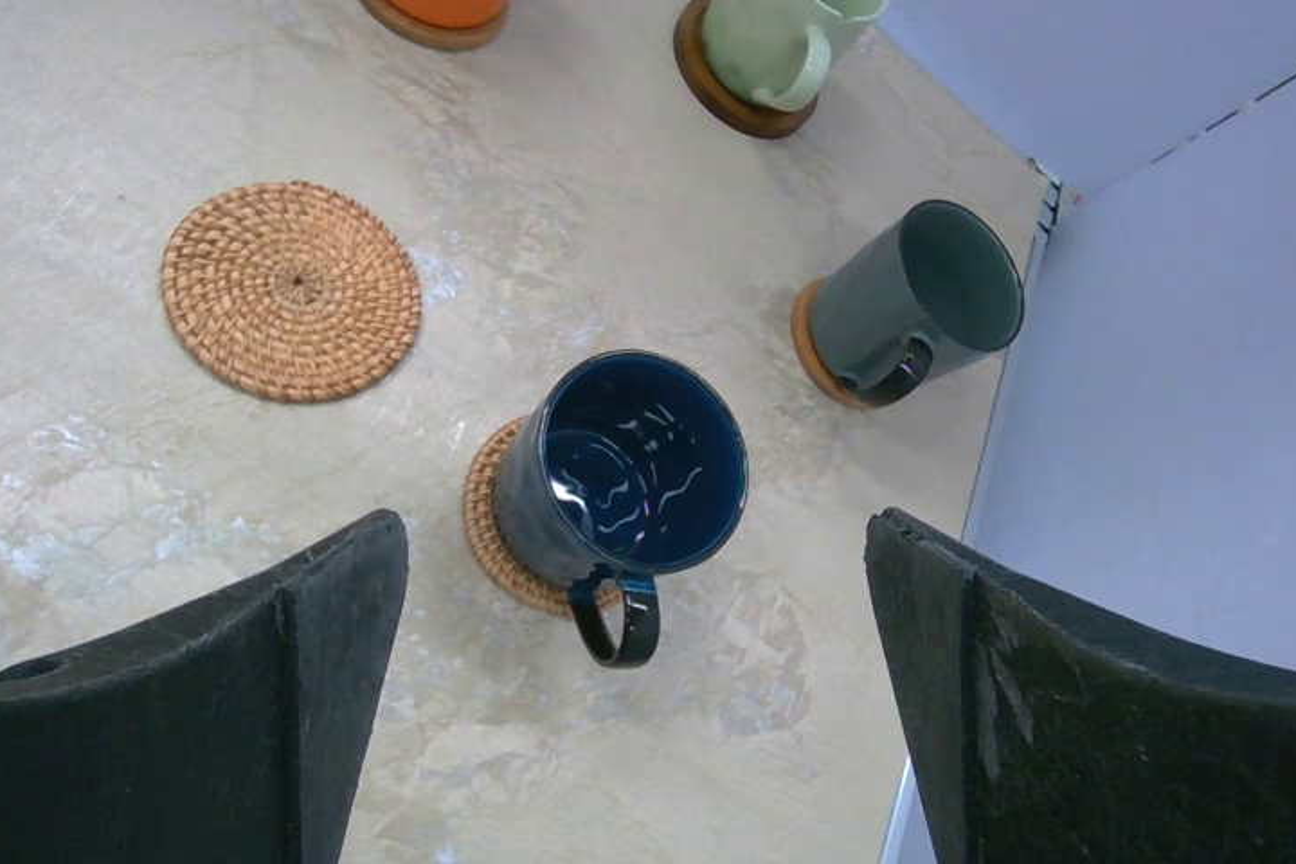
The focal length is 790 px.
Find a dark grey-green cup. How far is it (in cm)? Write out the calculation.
Pixel: (886, 296)
Edges: (836, 376), (999, 244)
Apparent span = √((999 − 836)² + (376 − 244)²) = 210 px
True span ≈ 11.4 cm
Distance from the camera = focal length × true span ÷ apparent span = 790 × 11.4 ÷ 210 = 42.9 cm
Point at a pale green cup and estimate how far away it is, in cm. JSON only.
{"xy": [774, 40], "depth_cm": 45.5}
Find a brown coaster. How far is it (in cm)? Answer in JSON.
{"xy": [294, 297], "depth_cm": 34.5}
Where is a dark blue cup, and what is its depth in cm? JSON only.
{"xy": [621, 481], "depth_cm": 37.9}
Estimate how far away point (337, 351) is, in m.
0.347
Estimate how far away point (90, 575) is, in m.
0.287
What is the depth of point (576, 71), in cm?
46.2
